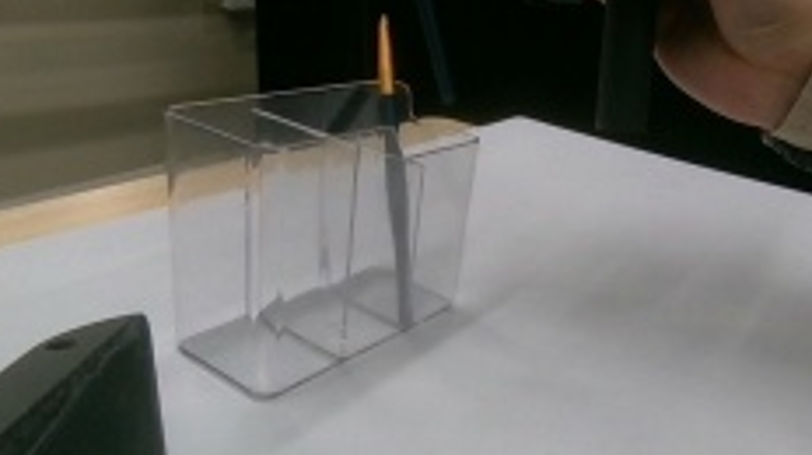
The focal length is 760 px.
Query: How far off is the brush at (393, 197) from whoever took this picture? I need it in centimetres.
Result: 30.5 centimetres, roughly.
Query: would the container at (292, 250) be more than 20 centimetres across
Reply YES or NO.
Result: NO
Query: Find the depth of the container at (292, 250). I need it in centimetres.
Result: Maybe 27.1 centimetres.
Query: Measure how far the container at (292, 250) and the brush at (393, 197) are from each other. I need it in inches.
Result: Approximately 2.1 inches.
